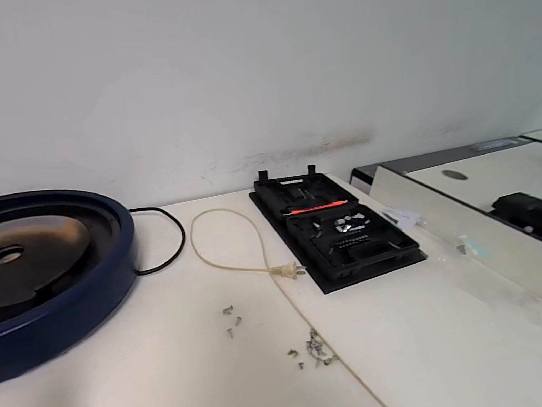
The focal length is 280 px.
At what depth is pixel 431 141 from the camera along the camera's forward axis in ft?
3.353

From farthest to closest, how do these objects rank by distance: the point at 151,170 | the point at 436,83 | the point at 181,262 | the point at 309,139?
the point at 436,83
the point at 309,139
the point at 151,170
the point at 181,262

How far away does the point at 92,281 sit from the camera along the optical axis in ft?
1.125

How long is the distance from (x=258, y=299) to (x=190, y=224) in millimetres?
234

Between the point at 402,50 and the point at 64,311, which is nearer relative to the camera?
the point at 64,311

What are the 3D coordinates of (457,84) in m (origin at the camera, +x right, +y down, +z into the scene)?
(0.595, -0.380, 0.880)

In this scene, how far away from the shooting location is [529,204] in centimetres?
65.0

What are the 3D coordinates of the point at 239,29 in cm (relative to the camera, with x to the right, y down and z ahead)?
(-8.2, -44.5, 70.5)

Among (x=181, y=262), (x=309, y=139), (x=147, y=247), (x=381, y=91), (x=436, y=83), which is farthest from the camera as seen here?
(x=381, y=91)

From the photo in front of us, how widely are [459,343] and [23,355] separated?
651 millimetres

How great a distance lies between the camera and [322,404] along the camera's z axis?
1.028 feet

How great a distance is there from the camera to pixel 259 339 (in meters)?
0.371

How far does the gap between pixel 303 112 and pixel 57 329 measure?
68.1cm

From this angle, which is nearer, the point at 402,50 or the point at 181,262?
the point at 181,262

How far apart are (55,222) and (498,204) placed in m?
0.879

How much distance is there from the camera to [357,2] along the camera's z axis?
0.971m

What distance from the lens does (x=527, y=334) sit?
44.4 cm

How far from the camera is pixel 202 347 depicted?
350mm

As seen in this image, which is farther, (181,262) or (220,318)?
(181,262)

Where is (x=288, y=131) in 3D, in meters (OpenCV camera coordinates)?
(0.048, -0.195, 0.754)

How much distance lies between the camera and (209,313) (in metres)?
0.391

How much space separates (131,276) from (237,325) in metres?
0.167
